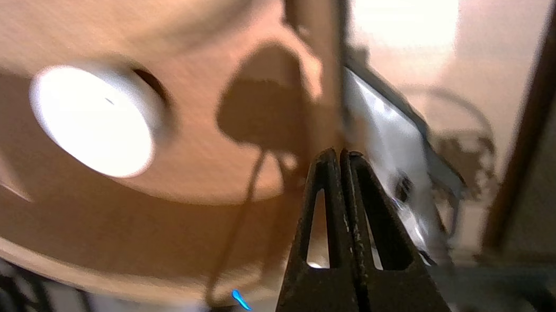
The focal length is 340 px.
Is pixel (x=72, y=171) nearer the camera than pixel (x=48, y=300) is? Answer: yes
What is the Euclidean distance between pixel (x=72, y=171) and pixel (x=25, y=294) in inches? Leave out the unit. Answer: 9.6
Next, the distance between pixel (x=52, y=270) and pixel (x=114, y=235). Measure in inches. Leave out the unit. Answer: 2.0
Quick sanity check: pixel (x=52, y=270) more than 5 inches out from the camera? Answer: yes
